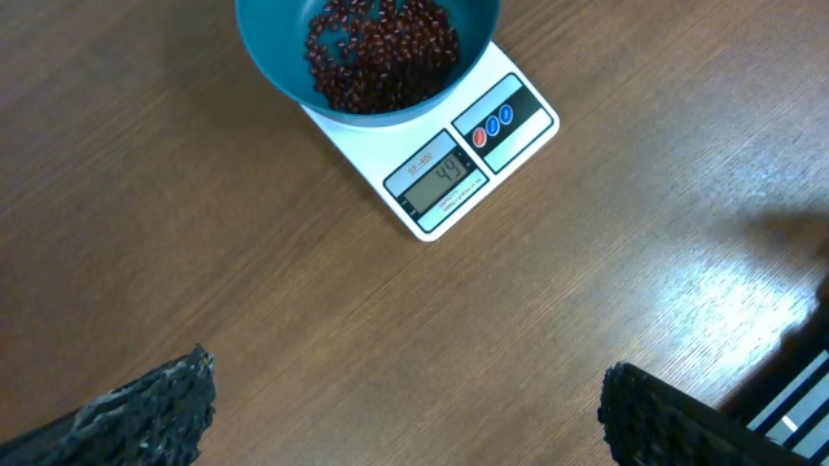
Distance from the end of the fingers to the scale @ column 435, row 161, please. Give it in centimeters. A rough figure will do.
Around 26 centimetres.
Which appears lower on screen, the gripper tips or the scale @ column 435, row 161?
The gripper tips.
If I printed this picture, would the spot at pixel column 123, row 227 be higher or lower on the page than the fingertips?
Higher.
